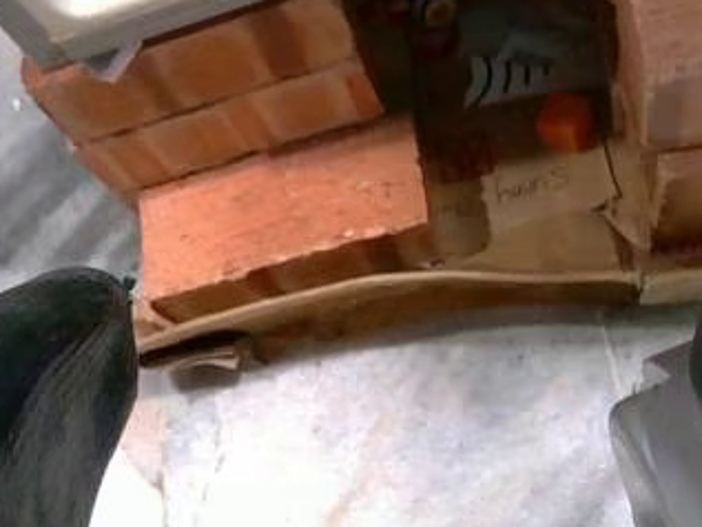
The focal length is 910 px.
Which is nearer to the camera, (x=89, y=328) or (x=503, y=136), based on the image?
(x=89, y=328)

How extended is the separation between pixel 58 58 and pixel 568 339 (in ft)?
1.186

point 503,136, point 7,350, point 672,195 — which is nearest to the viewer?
point 7,350

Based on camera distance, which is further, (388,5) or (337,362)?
(388,5)

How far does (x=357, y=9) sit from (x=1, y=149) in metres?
0.430

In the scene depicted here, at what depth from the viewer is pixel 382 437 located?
0.604 meters

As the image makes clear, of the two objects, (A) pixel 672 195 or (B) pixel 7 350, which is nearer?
(B) pixel 7 350

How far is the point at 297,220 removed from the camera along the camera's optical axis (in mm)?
612

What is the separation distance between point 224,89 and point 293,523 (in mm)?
287

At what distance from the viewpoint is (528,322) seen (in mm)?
609

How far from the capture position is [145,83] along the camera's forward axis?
56.3 centimetres

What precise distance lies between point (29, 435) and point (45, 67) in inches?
19.17

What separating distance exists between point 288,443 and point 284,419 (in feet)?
0.060

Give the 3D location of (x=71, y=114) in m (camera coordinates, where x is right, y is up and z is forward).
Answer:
(-0.177, 0.095, 0.576)

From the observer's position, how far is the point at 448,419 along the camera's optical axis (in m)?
0.596

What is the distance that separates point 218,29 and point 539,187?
25.1 cm

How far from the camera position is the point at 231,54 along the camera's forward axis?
1.813 feet

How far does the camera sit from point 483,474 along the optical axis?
0.575 meters

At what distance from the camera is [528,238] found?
2.047 ft

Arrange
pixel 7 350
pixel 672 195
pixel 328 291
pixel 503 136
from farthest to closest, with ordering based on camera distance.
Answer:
pixel 503 136 > pixel 328 291 > pixel 672 195 > pixel 7 350

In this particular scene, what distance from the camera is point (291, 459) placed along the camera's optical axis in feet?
2.018

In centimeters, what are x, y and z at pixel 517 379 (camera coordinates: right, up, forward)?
(11.0, -7.7, 59.5)

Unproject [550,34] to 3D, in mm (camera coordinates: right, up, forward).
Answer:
(153, 176, 689)
